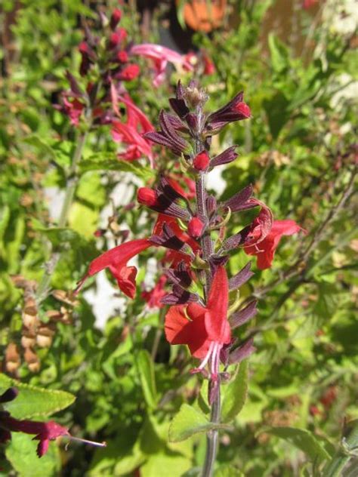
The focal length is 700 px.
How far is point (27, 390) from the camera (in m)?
0.23
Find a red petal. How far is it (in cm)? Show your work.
Location: (218, 309)
Edge pixels: (217, 341), (220, 266)
Span in pixels = √((220 − 217)² + (341 − 266)²) = 75 px
Real span ≈ 2.2 cm
Depth = focal length × real span ÷ span in pixels = 700 × 2.2 ÷ 75 = 20.5 cm
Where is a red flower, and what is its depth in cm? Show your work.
Location: (202, 324)
Edge pixels: (194, 370), (220, 266)
Span in pixels = √((220 − 194)² + (370 − 266)²) = 107 px
Real span ≈ 3.1 cm
Depth = focal length × real span ÷ span in pixels = 700 × 3.1 ÷ 107 = 20.3 cm
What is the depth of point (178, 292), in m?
0.21
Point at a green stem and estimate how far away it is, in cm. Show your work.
Location: (63, 215)
Edge pixels: (38, 304), (89, 126)
Span in pixels = √((89 − 38)² + (304 − 126)²) = 185 px
Real span ≈ 8.2 cm
Depth = focal length × real span ÷ span in pixels = 700 × 8.2 ÷ 185 = 31.0 cm
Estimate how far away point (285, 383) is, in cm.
40.0
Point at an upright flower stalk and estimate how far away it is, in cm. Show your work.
Location: (198, 244)
Edge pixels: (192, 81), (210, 473)
Span in pixels = √((210 − 192)² + (473 − 81)²) = 392 px
Real span ≈ 12.0 cm
Depth = focal length × real span ÷ span in pixels = 700 × 12.0 ÷ 392 = 21.4 cm
